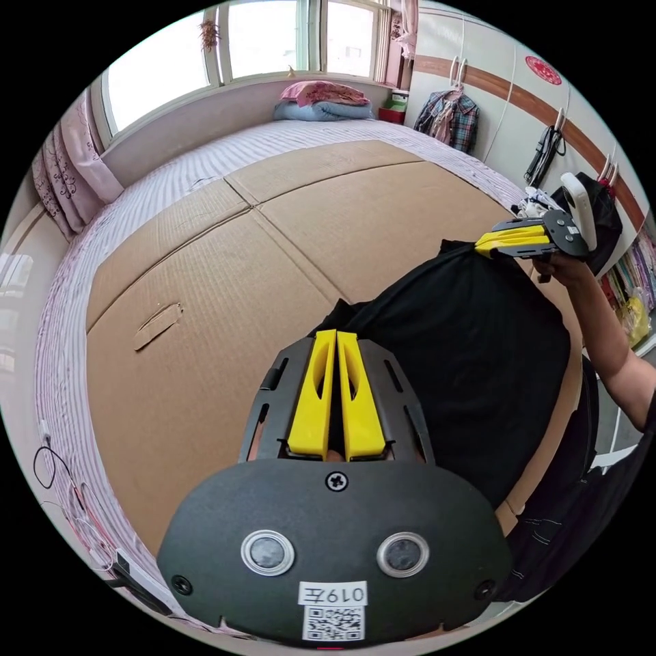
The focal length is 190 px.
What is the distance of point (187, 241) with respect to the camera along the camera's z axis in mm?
452

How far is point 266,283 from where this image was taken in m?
0.386

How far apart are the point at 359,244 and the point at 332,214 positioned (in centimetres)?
14.4

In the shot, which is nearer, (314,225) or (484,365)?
(484,365)

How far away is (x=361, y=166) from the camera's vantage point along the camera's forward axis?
63.6 centimetres

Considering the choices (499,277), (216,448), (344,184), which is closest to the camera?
(216,448)

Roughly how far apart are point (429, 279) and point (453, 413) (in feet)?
0.892

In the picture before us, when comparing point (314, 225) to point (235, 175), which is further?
point (235, 175)

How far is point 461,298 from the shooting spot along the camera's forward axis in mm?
353

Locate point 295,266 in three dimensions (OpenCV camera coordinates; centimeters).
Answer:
(-7.6, -14.7, 40.3)

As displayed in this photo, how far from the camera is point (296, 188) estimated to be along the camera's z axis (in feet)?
1.788

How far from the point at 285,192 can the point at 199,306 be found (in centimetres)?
47.2

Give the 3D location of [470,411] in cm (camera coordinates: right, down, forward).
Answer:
(25.0, 13.8, 27.0)

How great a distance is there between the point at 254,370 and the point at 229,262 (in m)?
0.280

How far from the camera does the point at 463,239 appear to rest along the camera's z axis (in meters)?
0.462

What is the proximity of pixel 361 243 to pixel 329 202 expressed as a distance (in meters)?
0.210

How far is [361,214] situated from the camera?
481 millimetres

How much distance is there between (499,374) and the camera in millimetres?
290

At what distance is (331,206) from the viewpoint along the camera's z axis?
498 millimetres

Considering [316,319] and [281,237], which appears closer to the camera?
[316,319]

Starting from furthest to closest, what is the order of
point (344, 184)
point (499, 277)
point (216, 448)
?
point (344, 184), point (499, 277), point (216, 448)

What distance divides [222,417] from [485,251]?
0.717 metres

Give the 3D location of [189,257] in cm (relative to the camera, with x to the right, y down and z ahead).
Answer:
(-39.0, -21.1, 42.3)
